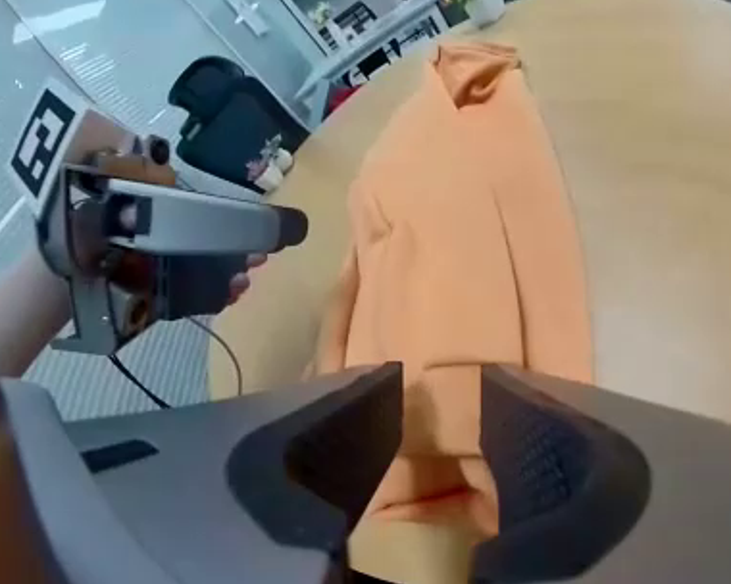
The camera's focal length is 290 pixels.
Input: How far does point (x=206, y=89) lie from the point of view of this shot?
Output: Approx. 78.4 centimeters
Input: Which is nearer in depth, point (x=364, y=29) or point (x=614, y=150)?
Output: Point (x=614, y=150)
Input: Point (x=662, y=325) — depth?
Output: Approx. 10.4 centimeters
